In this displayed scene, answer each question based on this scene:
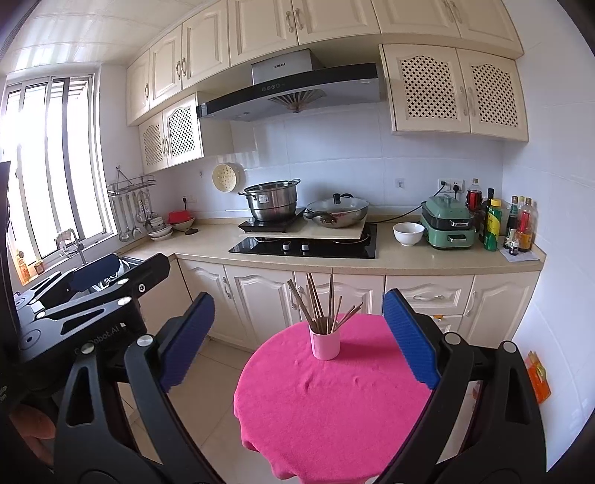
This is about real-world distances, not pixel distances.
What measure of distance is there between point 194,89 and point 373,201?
130.6 centimetres

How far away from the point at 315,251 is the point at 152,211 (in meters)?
1.479

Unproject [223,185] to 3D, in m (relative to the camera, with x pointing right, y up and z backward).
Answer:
(-0.589, 0.334, -1.680)

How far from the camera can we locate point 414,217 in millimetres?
1248

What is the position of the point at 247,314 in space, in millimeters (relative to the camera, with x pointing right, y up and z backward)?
(-307, -497, -1252)

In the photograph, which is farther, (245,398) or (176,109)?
(176,109)

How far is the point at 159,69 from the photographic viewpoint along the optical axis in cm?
105.1

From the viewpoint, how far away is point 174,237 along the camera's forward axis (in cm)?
160.4

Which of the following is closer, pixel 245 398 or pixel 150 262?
pixel 150 262

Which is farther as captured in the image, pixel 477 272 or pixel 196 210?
pixel 196 210

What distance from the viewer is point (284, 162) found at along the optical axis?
1.469m

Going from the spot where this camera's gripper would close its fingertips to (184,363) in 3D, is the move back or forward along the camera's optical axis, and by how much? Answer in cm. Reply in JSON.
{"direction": "back", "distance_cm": 5.5}

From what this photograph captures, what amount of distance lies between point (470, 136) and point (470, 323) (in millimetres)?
1010

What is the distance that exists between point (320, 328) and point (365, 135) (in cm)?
109.1

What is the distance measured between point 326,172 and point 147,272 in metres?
1.357

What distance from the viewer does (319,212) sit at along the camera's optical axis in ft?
3.056

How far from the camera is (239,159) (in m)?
1.578

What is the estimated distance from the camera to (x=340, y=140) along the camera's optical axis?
129.4 centimetres

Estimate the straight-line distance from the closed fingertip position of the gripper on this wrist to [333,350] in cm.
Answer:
53.5

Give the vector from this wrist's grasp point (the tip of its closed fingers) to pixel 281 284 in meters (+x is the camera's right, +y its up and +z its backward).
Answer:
(-0.089, -0.226, -0.945)

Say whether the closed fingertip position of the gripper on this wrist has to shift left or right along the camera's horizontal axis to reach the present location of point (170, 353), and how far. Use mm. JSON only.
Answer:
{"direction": "left", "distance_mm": 49}

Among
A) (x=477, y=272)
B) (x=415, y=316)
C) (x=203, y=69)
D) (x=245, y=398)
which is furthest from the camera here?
(x=203, y=69)

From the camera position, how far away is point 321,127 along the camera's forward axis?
1.305 metres

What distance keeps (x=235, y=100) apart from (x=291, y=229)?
0.700 m

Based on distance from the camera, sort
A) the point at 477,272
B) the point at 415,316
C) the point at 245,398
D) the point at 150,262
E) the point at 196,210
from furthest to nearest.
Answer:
1. the point at 196,210
2. the point at 477,272
3. the point at 245,398
4. the point at 150,262
5. the point at 415,316

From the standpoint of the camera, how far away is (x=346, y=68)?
0.711m

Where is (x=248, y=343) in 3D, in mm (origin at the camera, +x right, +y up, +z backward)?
(-338, -760, -1369)
